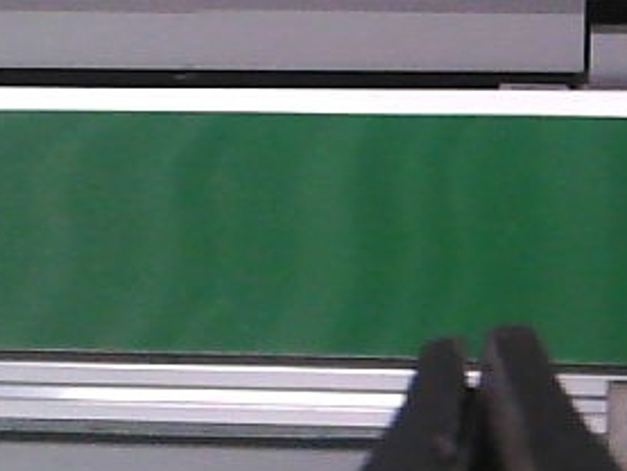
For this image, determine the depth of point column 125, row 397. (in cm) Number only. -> 32.2
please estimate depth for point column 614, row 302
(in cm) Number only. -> 31.6
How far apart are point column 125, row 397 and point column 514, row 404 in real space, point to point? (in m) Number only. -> 0.237
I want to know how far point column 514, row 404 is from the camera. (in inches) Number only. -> 3.8
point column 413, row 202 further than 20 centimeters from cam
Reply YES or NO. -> YES
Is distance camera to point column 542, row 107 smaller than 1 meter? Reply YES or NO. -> YES
